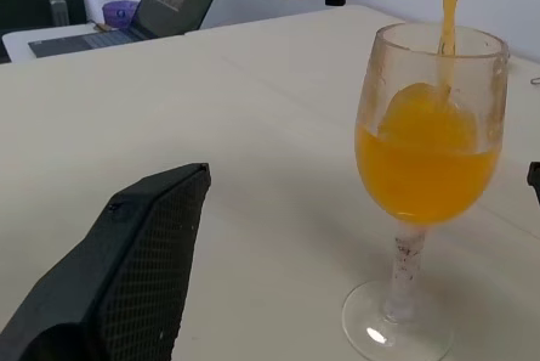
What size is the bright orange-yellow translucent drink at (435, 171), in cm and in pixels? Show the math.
Real size ≈ 5.7 cm
Opposite edges: (385, 114), (466, 207)
Size in the image = √((466 - 385)² + (207 - 114)²) = 123 px
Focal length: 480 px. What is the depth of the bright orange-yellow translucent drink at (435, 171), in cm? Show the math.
Depth = focal length · real size / size in the image = 480 · 5.7 / 123 = 22.2 cm
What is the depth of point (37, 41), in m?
1.01
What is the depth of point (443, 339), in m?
0.27
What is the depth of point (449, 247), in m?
0.34
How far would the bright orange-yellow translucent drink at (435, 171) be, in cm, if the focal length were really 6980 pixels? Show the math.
Depth = focal length · real size / size in the image = 6980 · 5.7 / 123 = 323.5 cm
